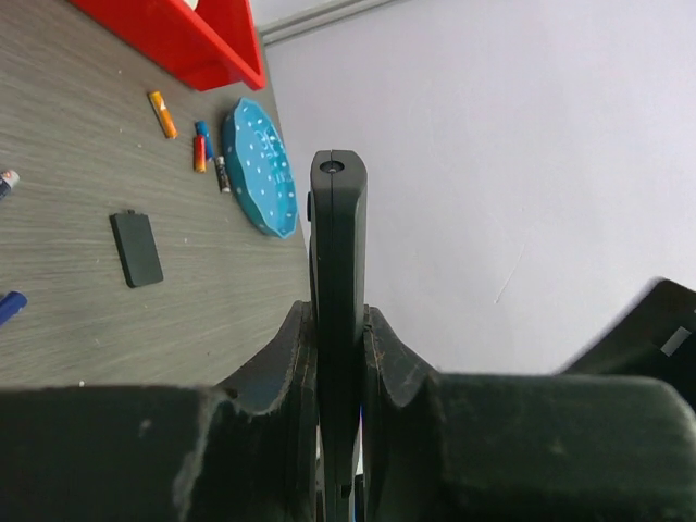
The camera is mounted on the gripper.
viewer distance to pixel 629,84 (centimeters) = 70.3
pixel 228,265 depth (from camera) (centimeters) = 47.2
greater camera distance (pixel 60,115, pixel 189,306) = pixel 189,306
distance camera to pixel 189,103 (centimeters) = 46.4
